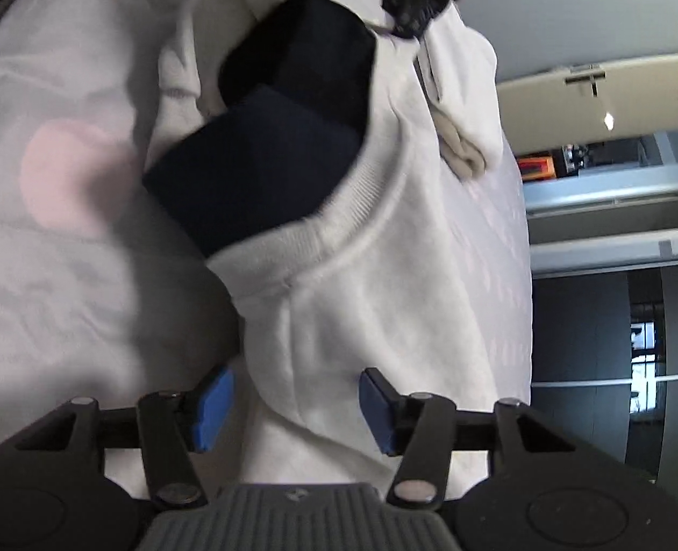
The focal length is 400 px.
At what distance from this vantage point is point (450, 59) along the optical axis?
54.5cm

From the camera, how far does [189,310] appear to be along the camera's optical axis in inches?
9.67

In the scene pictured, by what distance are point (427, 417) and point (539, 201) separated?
3.310 metres

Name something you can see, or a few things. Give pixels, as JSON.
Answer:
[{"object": "navy garment", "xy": [283, 144]}, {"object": "sweatshirt", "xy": [391, 294]}]

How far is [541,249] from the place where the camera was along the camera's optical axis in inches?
84.07

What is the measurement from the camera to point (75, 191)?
7.36 inches

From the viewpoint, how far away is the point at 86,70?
190mm

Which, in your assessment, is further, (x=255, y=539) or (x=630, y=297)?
(x=630, y=297)

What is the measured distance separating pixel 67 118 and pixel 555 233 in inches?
135.78

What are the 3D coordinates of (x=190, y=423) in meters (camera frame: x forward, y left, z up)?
(0.086, 0.035, -0.035)

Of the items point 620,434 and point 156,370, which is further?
point 620,434

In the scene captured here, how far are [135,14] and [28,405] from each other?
265 millimetres

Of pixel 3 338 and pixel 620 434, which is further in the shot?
pixel 620 434

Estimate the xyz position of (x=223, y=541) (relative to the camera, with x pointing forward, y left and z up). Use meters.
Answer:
(0.043, 0.014, -0.035)

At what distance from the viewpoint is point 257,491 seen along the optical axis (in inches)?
2.12

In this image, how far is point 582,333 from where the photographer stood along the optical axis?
6.335 feet

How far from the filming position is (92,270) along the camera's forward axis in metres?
0.194

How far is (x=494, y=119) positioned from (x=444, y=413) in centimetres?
72.4
